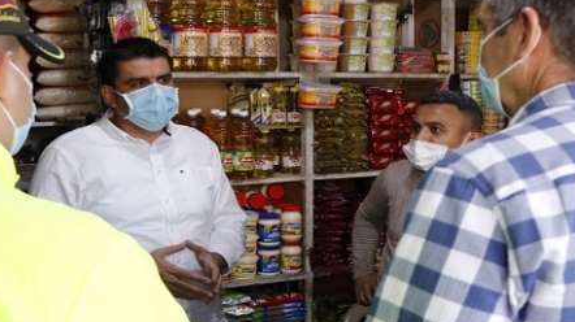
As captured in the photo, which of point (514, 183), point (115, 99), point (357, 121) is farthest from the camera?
point (357, 121)

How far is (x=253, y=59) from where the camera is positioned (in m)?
3.69

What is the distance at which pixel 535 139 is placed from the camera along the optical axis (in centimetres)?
112

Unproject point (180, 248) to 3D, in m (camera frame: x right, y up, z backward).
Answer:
(-0.38, -0.31, -2.68)

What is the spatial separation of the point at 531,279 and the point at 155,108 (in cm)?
184

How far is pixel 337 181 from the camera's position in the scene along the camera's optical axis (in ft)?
14.0

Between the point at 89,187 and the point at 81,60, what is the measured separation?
2.88 ft

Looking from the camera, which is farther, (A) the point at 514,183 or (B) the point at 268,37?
(B) the point at 268,37

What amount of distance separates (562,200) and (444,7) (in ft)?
11.1

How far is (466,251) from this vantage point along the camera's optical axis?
1073 mm

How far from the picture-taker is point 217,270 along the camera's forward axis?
2688 mm

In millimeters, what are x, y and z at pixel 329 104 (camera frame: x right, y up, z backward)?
(206, 278, -3767)

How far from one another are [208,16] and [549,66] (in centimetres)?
265

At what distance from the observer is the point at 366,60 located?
4.08 m

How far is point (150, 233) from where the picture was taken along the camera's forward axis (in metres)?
2.71

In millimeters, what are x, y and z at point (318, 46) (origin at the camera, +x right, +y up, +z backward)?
(146, 558, -3717)

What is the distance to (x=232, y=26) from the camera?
143 inches

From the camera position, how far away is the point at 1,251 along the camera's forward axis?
781mm

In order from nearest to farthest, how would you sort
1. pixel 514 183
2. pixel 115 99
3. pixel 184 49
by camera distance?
pixel 514 183
pixel 115 99
pixel 184 49

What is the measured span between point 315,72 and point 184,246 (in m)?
1.46

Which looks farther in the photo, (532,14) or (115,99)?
(115,99)

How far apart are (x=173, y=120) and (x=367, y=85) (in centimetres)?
132

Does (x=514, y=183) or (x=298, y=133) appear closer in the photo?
(x=514, y=183)
